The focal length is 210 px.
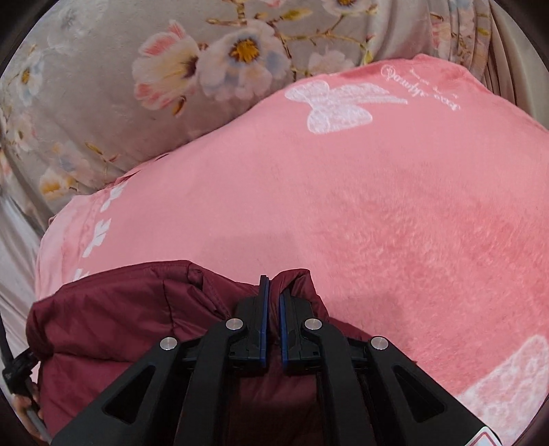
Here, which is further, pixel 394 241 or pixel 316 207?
pixel 316 207

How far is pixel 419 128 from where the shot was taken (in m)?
0.22

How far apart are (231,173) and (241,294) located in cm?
20.3

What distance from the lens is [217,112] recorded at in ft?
1.49

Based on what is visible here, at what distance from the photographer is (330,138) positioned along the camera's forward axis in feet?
0.86

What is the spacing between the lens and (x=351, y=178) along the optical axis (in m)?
0.20

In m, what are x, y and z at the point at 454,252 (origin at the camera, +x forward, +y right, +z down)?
(0.113, 0.129, 0.016)

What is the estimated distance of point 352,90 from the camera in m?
0.36

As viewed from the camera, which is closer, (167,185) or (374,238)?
(374,238)

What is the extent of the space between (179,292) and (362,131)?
282 mm

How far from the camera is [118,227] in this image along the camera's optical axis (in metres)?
0.35

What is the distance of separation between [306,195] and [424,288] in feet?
0.45

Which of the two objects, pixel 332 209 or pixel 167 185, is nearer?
pixel 332 209

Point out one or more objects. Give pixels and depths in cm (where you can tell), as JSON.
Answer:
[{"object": "pink blanket", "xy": [377, 223], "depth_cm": 15.6}, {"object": "grey floral cloth", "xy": [103, 86]}, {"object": "maroon jacket", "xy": [120, 309]}]

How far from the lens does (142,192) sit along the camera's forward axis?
39.2cm

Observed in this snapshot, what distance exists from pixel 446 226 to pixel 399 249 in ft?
0.16

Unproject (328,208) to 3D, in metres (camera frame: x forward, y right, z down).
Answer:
(0.186, 0.048, -0.020)

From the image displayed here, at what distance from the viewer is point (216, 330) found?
2.87 inches
